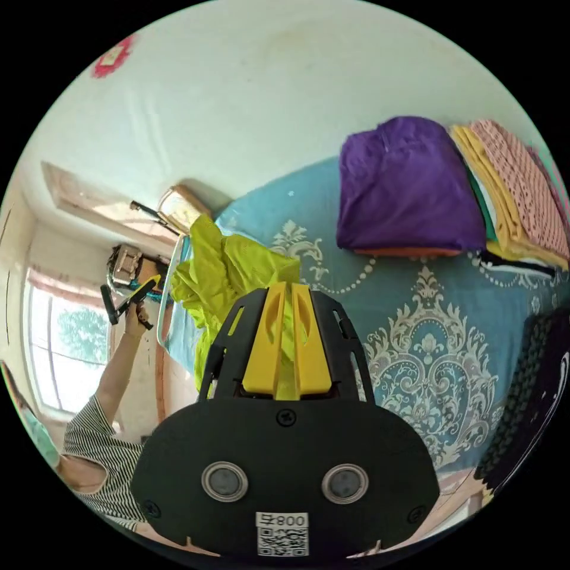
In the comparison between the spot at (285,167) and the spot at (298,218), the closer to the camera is the spot at (298,218).
